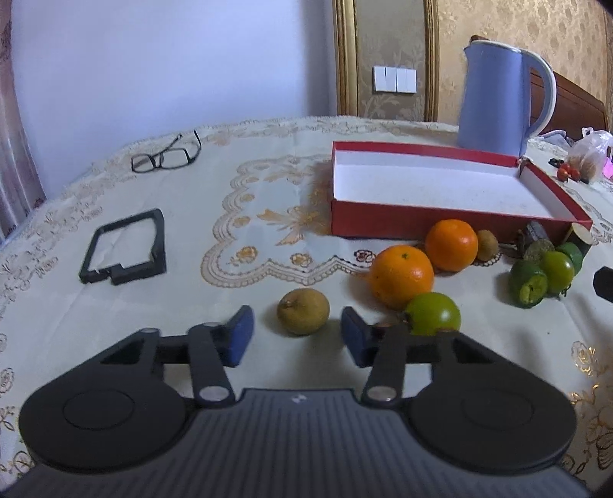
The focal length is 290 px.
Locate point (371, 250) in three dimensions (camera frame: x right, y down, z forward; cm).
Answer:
(6.0, 0.7, 22.8)

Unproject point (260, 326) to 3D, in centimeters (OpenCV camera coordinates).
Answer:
(-2.4, 5.2, 17.2)

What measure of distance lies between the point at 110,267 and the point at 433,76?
110.4 cm

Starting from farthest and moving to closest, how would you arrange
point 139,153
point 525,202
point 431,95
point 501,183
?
1. point 431,95
2. point 139,153
3. point 501,183
4. point 525,202

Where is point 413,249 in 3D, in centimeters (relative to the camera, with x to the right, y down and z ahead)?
(7.6, 0.5, 17.6)

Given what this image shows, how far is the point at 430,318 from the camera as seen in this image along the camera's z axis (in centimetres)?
13.6

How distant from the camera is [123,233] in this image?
0.272 metres

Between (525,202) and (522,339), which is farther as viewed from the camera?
(525,202)

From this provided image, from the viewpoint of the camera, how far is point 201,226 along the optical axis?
0.273 metres

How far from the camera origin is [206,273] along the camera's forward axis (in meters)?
0.217

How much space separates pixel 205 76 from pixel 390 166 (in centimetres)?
75.4

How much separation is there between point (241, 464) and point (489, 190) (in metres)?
0.396

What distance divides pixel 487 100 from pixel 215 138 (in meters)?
0.535

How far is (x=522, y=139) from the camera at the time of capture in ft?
1.274

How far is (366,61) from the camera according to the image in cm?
78.7

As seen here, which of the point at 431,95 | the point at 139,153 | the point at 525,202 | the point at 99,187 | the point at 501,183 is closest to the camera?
the point at 525,202

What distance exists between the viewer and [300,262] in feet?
0.721

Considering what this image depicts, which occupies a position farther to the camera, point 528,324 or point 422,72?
point 422,72

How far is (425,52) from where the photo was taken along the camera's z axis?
785 millimetres

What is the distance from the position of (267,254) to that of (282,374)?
0.108 metres

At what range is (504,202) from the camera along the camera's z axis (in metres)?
0.289

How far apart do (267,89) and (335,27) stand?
316 millimetres

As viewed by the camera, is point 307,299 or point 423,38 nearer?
point 307,299
